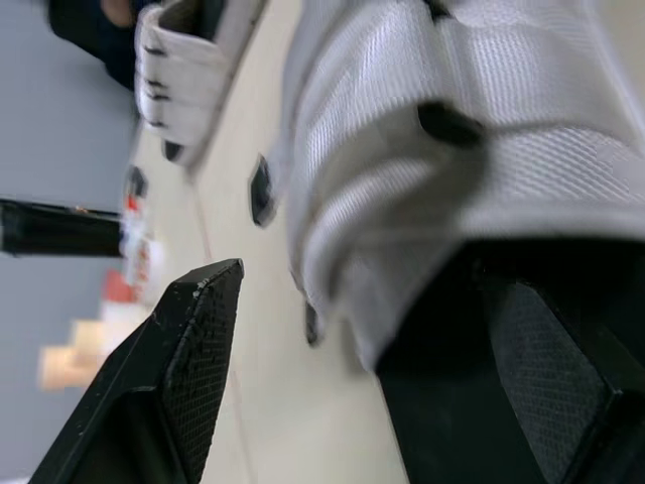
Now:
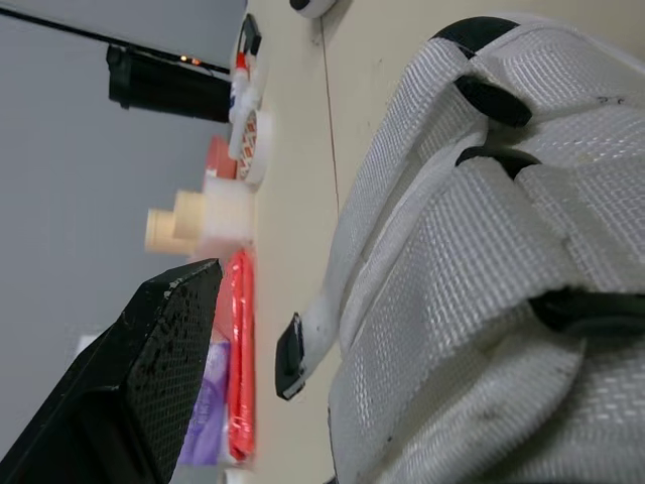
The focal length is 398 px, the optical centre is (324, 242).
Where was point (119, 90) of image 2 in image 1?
[13, 241]
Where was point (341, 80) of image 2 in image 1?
[209, 206]
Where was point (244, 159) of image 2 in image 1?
[140, 284]
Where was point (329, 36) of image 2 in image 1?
[198, 178]
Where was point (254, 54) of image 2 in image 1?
[142, 196]
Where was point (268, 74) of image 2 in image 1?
[155, 210]
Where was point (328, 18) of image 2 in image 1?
[194, 168]
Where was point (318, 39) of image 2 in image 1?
[193, 180]
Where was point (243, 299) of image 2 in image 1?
hidden
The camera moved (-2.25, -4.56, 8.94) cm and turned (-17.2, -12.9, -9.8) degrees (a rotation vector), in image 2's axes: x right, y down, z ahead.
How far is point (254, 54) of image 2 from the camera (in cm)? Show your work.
Match in image 1: (142, 196)
Lens distortion: small
Corrected for the turn = (142, 196) rotated by (17.2, 12.9, 9.8) degrees = (251, 51)
Disparity in x = 251 − 254 = -3 px, too small to triangulate
Estimated depth ≈ 58.9 cm
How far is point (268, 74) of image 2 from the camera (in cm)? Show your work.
Match in image 1: (155, 210)
Lens distortion: small
Corrected for the turn = (155, 210) rotated by (17.2, 12.9, 9.8) degrees = (262, 67)
Disparity in y = 67 − 74 = -7 px, too small to triangulate
Estimated depth ≈ 51.5 cm
